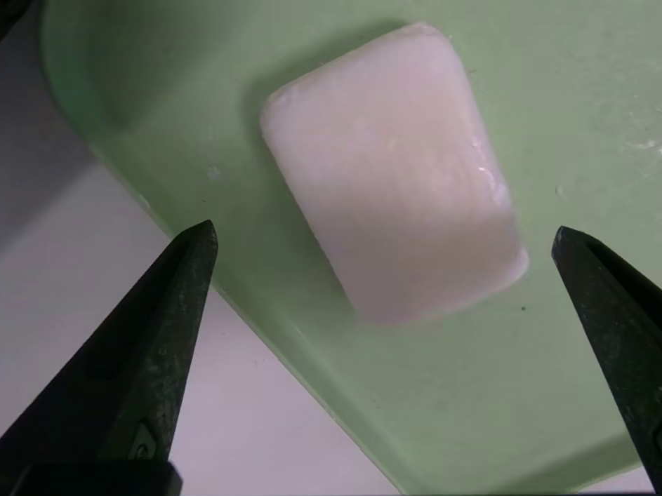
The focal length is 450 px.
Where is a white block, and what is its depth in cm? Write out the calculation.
Location: (376, 135)
Edges: (341, 57), (465, 305)
Size in pixels = √((465 − 341)² + (305 − 57)²) = 277 px
True size ≈ 8.4 cm
Depth = focal length × true size ÷ size in pixels = 450 × 8.4 ÷ 277 = 13.6 cm
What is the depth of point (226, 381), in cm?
19.8
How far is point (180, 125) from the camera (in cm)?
15.5
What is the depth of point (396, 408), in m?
0.196
